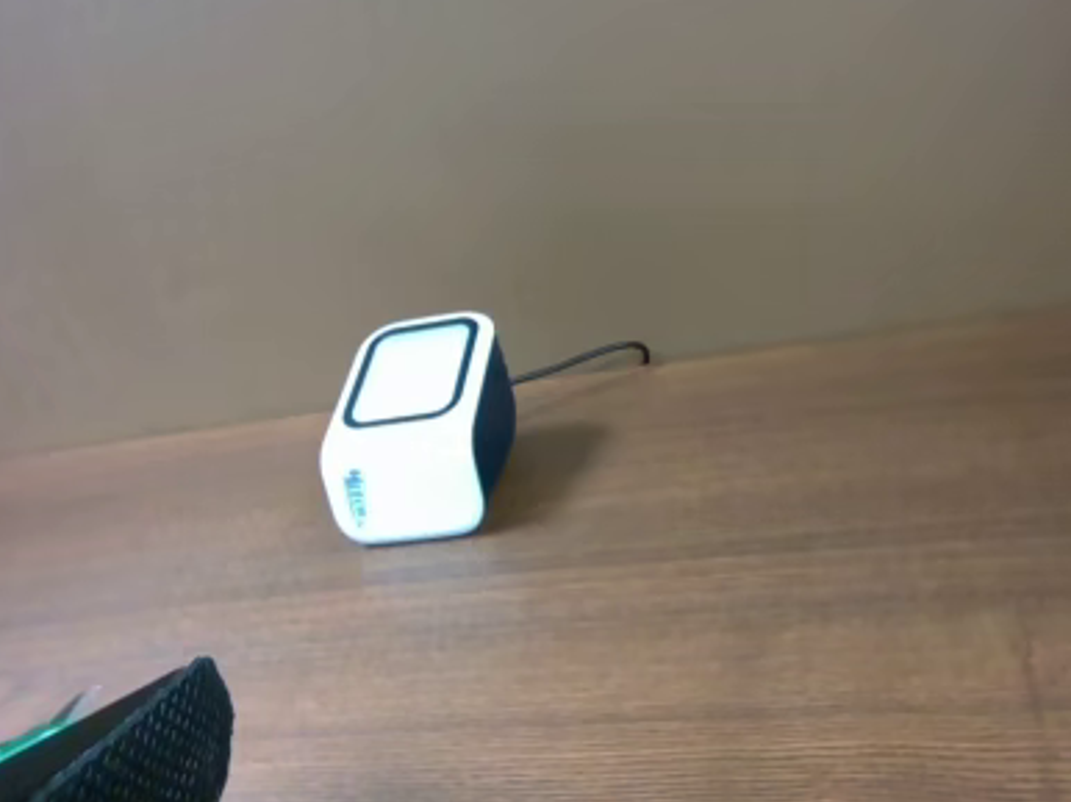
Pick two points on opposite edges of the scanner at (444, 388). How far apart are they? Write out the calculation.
Actual size ≈ 11.0 cm
Edges: (386, 329), (508, 453)
Apparent size = √((508 - 386)² + (453 - 329)²) = 174 px
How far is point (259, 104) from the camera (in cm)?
59.9
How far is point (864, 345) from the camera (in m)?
0.607
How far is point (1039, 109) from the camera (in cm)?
54.4
